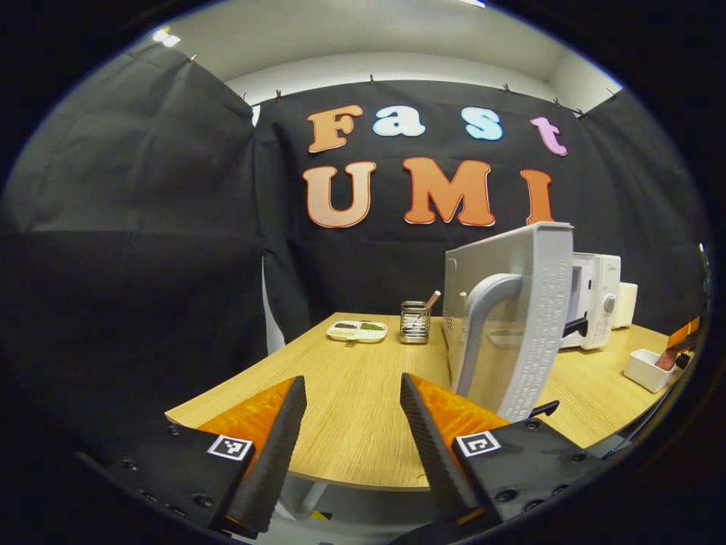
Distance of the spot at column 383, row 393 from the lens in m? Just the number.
0.334

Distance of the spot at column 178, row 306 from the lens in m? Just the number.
0.574

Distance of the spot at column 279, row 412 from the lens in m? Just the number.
0.092

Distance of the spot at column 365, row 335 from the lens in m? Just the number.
0.610

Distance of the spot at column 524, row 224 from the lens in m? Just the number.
0.813

